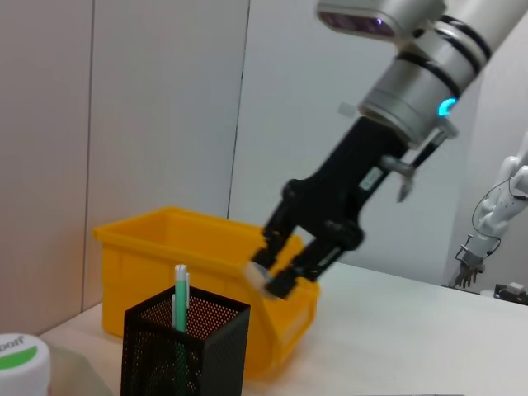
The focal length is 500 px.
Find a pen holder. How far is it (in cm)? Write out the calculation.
Position in the image: (167, 362)
Edges: (123, 340), (245, 345)
Span in pixels = √((245 - 123)² + (345 - 340)²) = 122 px
Actual span ≈ 9.6 cm
Distance from the camera = focal length × actual span / span in pixels = 500 × 9.6 / 122 = 39.3 cm
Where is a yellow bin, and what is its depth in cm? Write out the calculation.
Position in the image: (143, 247)
Edges: (102, 253), (312, 321)
Span in pixels = √((312 - 102)² + (321 - 253)²) = 221 px
Actual span ≈ 24.2 cm
Distance from the camera = focal length × actual span / span in pixels = 500 × 24.2 / 221 = 54.8 cm
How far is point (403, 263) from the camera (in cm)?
89.4
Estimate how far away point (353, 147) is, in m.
0.360
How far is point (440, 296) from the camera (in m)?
0.781
